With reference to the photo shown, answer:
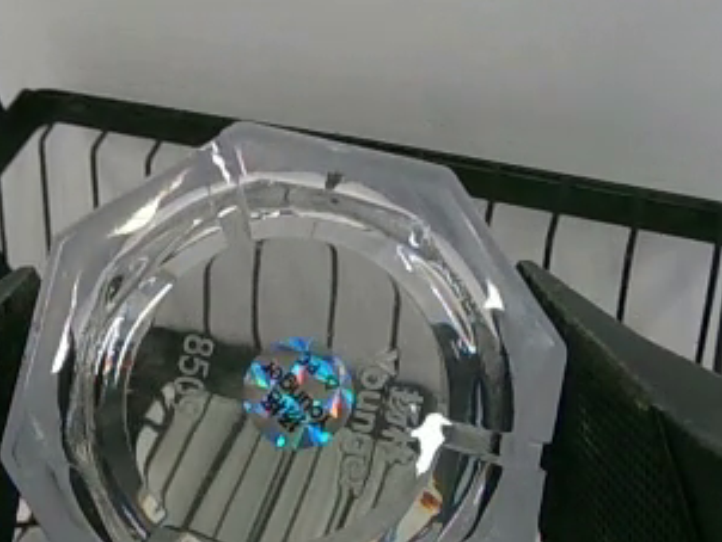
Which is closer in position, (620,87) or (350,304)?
(350,304)

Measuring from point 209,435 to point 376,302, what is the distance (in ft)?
0.09

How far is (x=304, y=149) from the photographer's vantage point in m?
0.13

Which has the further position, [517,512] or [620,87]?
[620,87]

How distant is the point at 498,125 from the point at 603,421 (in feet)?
0.69

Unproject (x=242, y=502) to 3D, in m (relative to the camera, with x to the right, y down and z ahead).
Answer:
(-0.015, 0.029, 0.122)

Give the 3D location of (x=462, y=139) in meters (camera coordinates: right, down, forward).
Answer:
(0.034, -0.045, 0.318)

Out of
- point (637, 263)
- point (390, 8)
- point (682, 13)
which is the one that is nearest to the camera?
point (682, 13)

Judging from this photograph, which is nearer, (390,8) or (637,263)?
(390,8)

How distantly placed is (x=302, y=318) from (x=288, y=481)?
21 millimetres

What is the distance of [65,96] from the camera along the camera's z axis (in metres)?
0.35

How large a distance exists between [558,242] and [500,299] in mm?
244

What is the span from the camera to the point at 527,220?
1.143 ft

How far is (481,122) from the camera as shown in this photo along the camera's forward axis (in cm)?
30.9

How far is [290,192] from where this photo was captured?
5.03 inches

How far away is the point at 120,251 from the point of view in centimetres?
12.4

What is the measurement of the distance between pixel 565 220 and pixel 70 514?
256 mm

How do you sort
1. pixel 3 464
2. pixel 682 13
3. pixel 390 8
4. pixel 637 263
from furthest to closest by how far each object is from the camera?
pixel 637 263 > pixel 390 8 > pixel 682 13 > pixel 3 464

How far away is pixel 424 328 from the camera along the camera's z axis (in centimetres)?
12.4

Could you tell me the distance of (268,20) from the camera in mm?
304

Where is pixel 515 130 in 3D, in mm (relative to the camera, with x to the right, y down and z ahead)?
(50, -46, 307)

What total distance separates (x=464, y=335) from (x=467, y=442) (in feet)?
0.04

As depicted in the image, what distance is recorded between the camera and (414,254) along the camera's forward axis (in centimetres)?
12.5
